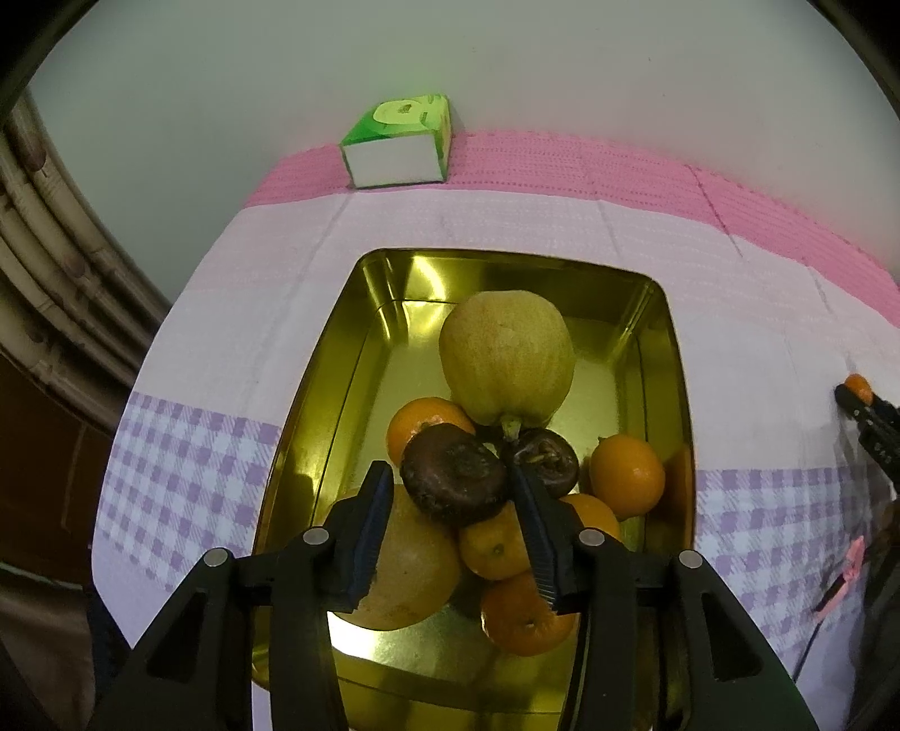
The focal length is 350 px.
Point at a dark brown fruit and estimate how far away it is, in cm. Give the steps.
Location: (454, 478)
Endpoints: (409, 442), (497, 513)
Span in pixels = sqrt((497 - 409)^2 + (513 - 442)^2) = 113 px
True span ≈ 3.8 cm
Depth = focal length * true span / span in pixels = 350 * 3.8 / 113 = 11.8 cm
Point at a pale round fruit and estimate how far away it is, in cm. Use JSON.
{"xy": [417, 572], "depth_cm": 10.8}
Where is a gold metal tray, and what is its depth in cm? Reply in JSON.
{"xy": [436, 673], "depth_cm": 11.7}
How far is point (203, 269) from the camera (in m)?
0.276
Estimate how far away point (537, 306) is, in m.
0.137
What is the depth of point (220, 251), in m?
0.288
